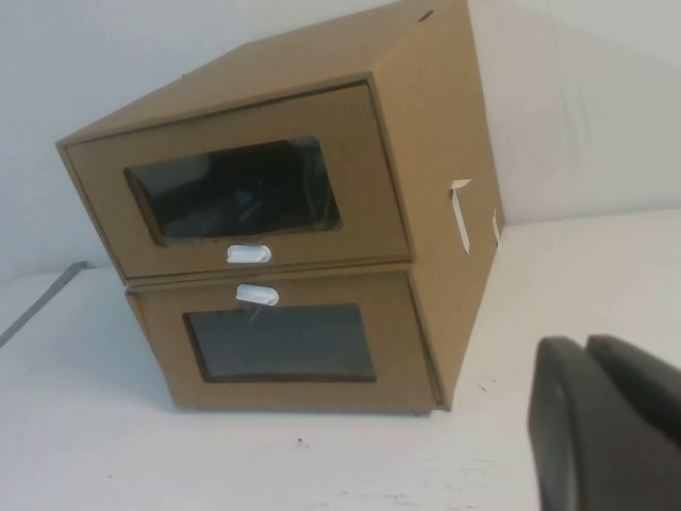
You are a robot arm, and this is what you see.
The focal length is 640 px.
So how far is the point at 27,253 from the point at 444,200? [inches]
35.4 inches
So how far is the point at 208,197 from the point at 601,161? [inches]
19.0 inches
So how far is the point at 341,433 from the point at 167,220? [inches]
9.6 inches
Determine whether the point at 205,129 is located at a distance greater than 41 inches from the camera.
no
